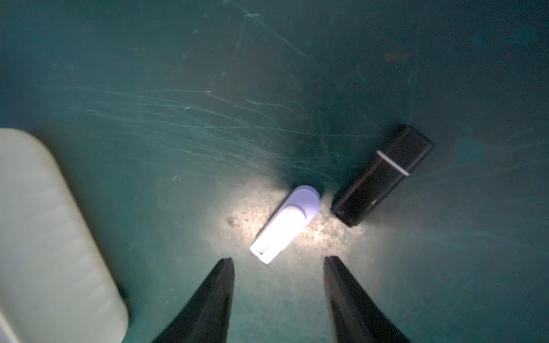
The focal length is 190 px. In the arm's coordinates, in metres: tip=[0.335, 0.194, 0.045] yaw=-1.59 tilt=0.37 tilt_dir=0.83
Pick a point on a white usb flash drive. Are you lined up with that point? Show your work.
White usb flash drive: pixel (284, 224)
Where the gripper would land: (287, 238)
Error right in the image ~ -0.002 m
Error up in the image ~ 0.009 m
Image right, in the arm's axes = (cos(yaw), sin(yaw)) = (cos(-1.59), sin(-1.59)) = (-0.019, -1.000)
Image up, in the arm's axes = (-sin(yaw), cos(yaw)) = (1.000, -0.019)
Move = error right * image right + error up * image up = -0.002 * (-0.019, -1.000) + 0.009 * (1.000, -0.019) = (0.009, 0.002) m
Goal = tip + move = (0.335, 0.194) + (0.009, 0.002) = (0.344, 0.196) m
Distance to move = sqrt(0.009**2 + 0.002**2) = 0.009 m
Lined up (within 0.02 m)? 0.009 < 0.02, so yes
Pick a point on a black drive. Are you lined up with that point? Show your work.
Black drive: pixel (383, 175)
Where the gripper would land: (287, 238)
Error right in the image ~ 0.049 m
Error up in the image ~ 0.044 m
Image right, in the arm's axes = (cos(yaw), sin(yaw)) = (cos(-1.59), sin(-1.59)) = (-0.019, -1.000)
Image up, in the arm's axes = (-sin(yaw), cos(yaw)) = (1.000, -0.019)
Move = error right * image right + error up * image up = 0.049 * (-0.019, -1.000) + 0.044 * (1.000, -0.019) = (0.043, -0.050) m
Goal = tip + move = (0.335, 0.194) + (0.043, -0.050) = (0.378, 0.144) m
Distance to move = sqrt(0.043**2 + (-0.050)**2) = 0.066 m
Lined up (within 0.02 m)? 0.066 >= 0.02, so no
